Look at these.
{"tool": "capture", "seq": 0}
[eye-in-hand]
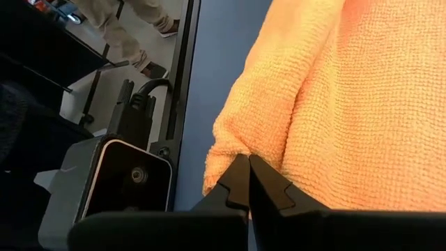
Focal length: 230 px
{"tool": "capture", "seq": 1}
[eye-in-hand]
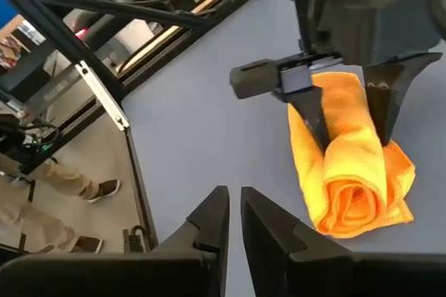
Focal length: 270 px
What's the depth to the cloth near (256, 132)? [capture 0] around 0.106 m
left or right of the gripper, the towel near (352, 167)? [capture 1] right
